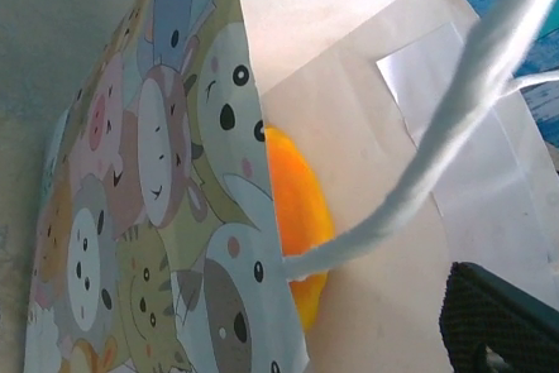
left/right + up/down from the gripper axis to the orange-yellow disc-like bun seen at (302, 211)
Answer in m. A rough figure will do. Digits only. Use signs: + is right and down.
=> (0.04, 0.09)
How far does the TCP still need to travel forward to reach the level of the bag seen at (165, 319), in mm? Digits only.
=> 36
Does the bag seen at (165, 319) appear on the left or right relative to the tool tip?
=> left
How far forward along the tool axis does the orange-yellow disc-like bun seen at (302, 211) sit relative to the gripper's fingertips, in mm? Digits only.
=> 139
